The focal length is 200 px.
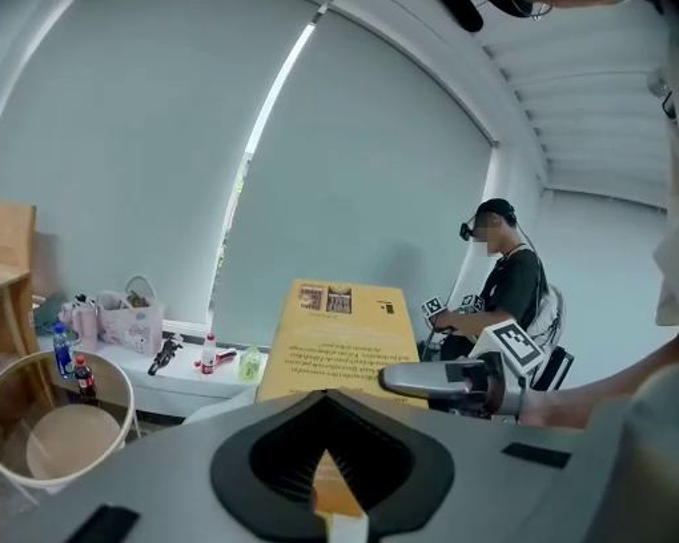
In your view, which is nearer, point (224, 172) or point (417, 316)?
point (224, 172)

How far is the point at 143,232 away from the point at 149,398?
0.804 m

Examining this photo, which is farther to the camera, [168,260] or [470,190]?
[470,190]

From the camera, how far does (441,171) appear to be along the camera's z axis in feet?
4.252

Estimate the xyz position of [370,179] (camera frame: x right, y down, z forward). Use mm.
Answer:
(176, -511, 1081)

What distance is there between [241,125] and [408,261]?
121.6 cm

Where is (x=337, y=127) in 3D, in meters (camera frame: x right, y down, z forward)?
(0.003, -0.744, 0.942)

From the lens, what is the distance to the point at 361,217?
1105 mm

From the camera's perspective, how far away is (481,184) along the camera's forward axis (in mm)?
1537

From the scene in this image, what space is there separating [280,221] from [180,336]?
2.632 ft

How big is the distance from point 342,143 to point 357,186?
240 mm

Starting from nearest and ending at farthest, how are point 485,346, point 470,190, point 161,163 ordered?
point 485,346 → point 161,163 → point 470,190

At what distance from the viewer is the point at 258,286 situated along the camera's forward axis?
938mm

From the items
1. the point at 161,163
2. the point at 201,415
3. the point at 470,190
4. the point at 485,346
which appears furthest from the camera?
the point at 470,190

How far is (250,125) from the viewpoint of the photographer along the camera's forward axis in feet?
2.653

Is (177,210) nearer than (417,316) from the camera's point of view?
Yes

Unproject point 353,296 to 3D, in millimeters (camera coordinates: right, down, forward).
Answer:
(19, 32, 261)

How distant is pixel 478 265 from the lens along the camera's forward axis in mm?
1549

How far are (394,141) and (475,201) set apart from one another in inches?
37.38

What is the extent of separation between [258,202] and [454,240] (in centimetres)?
141.9

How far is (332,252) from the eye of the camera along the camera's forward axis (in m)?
1.073

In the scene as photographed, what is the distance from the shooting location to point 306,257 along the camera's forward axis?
3.342 ft

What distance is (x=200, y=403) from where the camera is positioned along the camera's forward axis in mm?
711
